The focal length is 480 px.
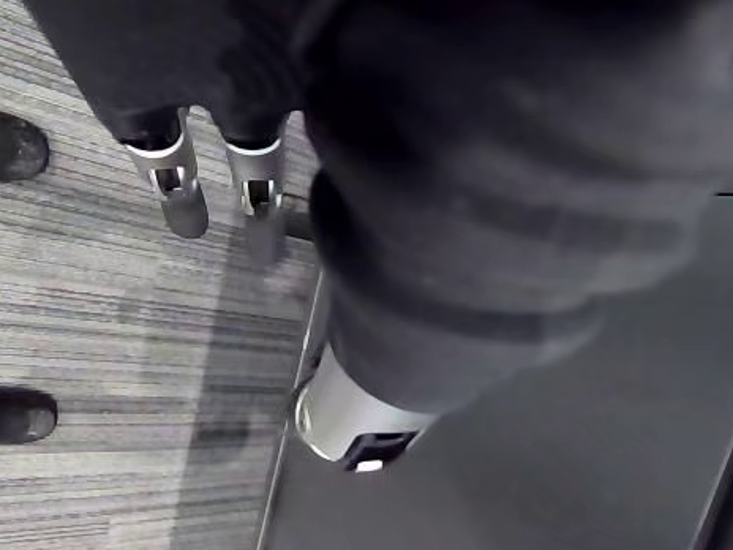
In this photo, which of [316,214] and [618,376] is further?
[618,376]

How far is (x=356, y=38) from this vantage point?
5.4cm

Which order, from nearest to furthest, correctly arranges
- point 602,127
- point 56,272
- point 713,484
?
point 602,127 → point 713,484 → point 56,272

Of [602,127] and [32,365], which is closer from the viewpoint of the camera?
[602,127]

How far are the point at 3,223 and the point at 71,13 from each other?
547 millimetres

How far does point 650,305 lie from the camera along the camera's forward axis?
0.218 meters

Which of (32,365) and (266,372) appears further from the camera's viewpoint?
(266,372)

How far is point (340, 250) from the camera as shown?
62mm

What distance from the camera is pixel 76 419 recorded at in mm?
566

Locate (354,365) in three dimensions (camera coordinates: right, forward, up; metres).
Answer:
(-0.002, 0.075, -0.015)

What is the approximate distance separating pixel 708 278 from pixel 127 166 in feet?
1.825

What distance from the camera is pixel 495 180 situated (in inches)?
2.04

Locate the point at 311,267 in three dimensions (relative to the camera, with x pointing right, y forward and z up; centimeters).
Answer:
(-8.4, 72.5, 1.0)

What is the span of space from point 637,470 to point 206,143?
0.559 m

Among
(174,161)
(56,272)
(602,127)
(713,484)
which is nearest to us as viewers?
(602,127)

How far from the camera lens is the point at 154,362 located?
0.609 metres

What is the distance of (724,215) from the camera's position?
204 mm

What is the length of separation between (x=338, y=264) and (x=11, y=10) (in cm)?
59.0

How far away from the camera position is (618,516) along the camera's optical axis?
0.211 metres

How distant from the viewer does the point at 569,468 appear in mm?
232

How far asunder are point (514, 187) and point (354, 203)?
0.70 inches

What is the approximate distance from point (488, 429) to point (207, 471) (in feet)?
1.844

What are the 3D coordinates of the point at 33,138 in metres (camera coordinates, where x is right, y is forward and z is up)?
(-0.345, 0.478, 0.142)
